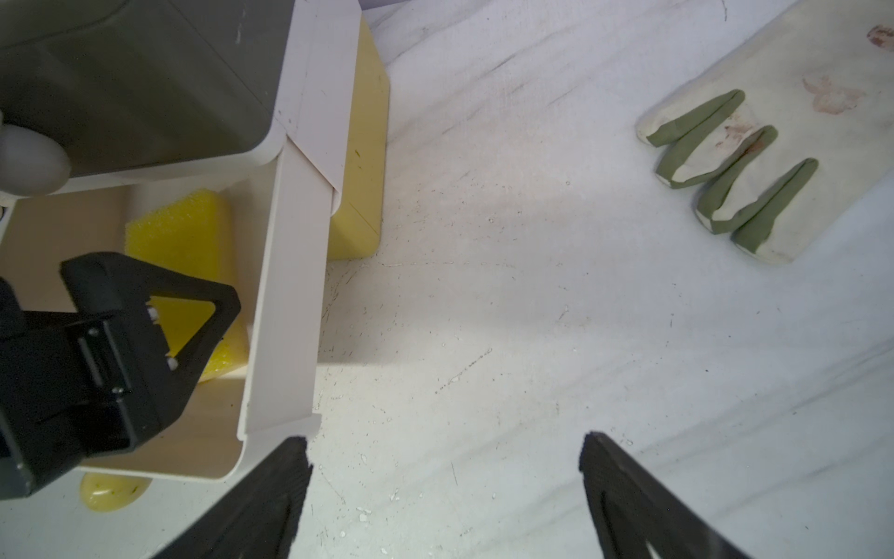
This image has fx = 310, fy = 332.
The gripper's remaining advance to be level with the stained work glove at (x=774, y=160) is 7.4 in.
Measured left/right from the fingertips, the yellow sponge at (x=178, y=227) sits 7.0 in left.
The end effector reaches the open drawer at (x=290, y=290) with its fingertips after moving 3.3 in left, 0.2 in up and 3.3 in forward.
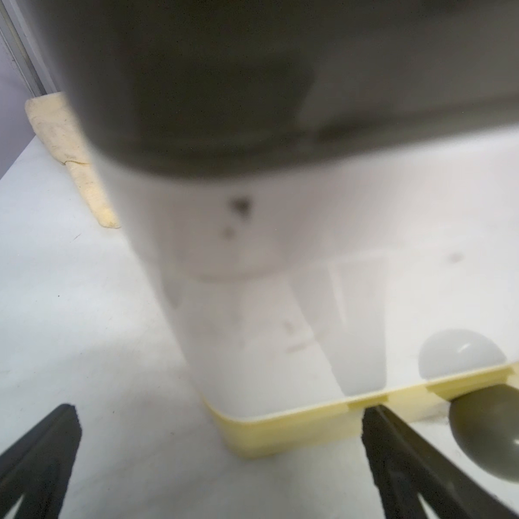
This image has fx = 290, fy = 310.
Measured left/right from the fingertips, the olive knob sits 3.4 in right.
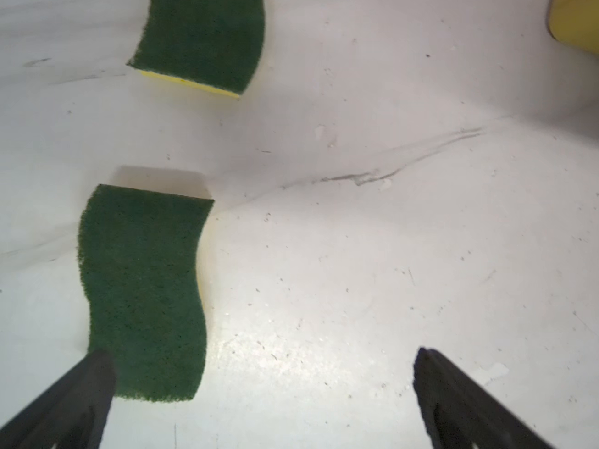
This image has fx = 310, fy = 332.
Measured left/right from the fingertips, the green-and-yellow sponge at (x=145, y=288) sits 2.7 in left.
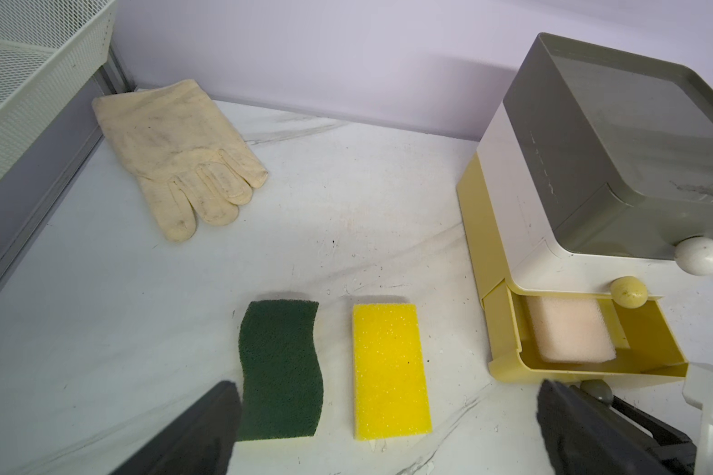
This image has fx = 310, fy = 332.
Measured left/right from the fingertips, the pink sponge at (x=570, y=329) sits 7.1 in right.
